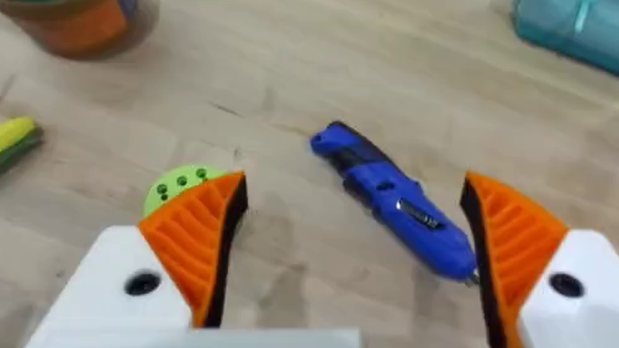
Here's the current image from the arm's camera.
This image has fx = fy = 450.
Kindly provide the distance between the screwdriver at x=398, y=200 and pixel x=300, y=45.
1. 6.7 centimetres
2. 22.4 centimetres
3. 41.0 centimetres
4. 12.3 centimetres
2
Tell me the distance from the camera to pixel x=4, y=200.
1. 44.9 centimetres
2. 159.5 centimetres
3. 84.7 centimetres
1
From the camera's point of view, how much farther is pixel x=196, y=21 than the screwdriver at x=398, y=200?
1. 10.0 centimetres
2. 5.0 centimetres
1
For this image, is pixel x=617, y=6 less than 25 centimetres away from the camera?
1. Yes
2. No
2
Which of these two is further from the camera: pixel x=336, y=325, pixel x=300, y=45?
1. pixel x=300, y=45
2. pixel x=336, y=325
1
How far back from the lens is pixel x=323, y=147?
1. 45.6 centimetres
2. 64.5 centimetres
1
what's the real distance pixel x=4, y=200 to pixel x=196, y=21
1. 26.7 centimetres
2. 6.8 centimetres
3. 13.5 centimetres
1
How far back from the lens is pixel x=560, y=140?
1. 24.9 centimetres
2. 50.6 centimetres
3. 102.8 centimetres
2
